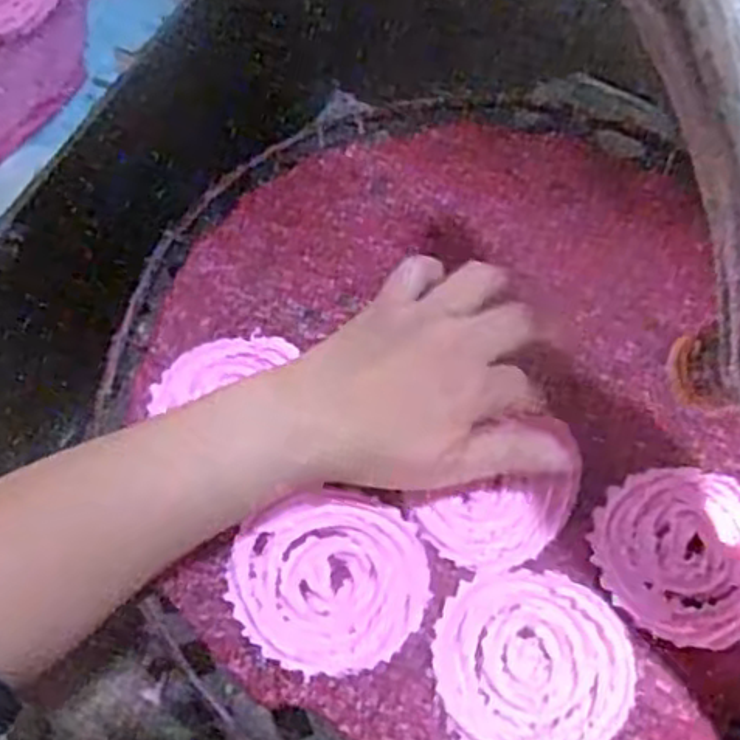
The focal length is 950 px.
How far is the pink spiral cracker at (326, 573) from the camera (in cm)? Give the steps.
Opposite edges: (224, 580), (430, 580)
Actual size ≈ 9.3 cm
Size in pixels = 430 − 224 = 206 px
Distance = focal length × actual size / size in pixels = 950 × 9.3 / 206 = 42.9 cm
